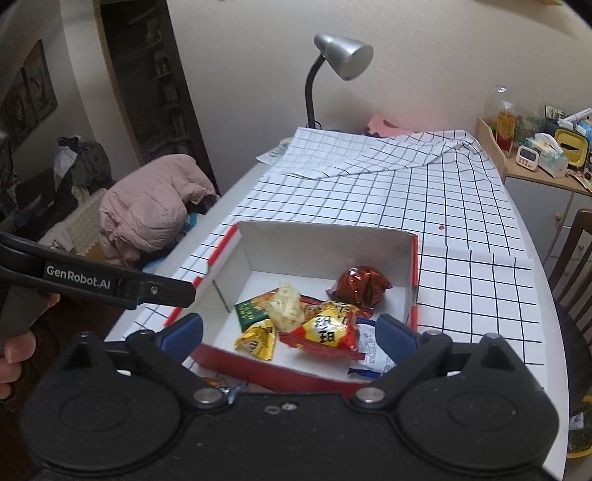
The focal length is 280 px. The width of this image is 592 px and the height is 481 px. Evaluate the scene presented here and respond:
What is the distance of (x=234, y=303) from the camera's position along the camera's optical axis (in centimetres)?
45.2

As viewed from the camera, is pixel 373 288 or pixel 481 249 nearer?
pixel 373 288

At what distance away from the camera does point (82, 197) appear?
153.0cm

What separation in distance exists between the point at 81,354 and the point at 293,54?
1154 mm

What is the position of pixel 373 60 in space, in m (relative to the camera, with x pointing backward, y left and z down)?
(-0.807, -0.303, -0.712)

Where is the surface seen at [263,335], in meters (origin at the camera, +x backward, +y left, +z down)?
(-0.372, 0.038, 0.117)

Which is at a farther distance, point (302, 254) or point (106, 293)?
point (302, 254)

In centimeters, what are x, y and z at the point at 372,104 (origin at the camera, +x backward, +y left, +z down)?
(-93.2, -31.7, -57.4)

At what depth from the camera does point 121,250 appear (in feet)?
3.527

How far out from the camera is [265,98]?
1.052 meters

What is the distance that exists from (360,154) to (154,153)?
9.997 ft

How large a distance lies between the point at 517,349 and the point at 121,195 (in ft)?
4.440

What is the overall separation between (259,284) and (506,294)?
1.438 ft

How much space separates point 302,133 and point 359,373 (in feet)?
2.722

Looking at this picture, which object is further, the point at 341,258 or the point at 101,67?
the point at 101,67

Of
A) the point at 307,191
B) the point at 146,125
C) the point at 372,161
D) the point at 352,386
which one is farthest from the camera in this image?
the point at 146,125

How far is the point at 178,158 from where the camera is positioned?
1116 millimetres

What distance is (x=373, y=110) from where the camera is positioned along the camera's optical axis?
0.946 m

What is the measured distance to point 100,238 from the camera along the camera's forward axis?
103.1 centimetres

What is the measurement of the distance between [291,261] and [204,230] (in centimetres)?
28.7

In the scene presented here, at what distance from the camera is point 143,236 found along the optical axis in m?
0.991

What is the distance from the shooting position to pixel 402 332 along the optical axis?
0.339 feet

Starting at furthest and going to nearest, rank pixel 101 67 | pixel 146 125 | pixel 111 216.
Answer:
pixel 146 125 > pixel 101 67 > pixel 111 216
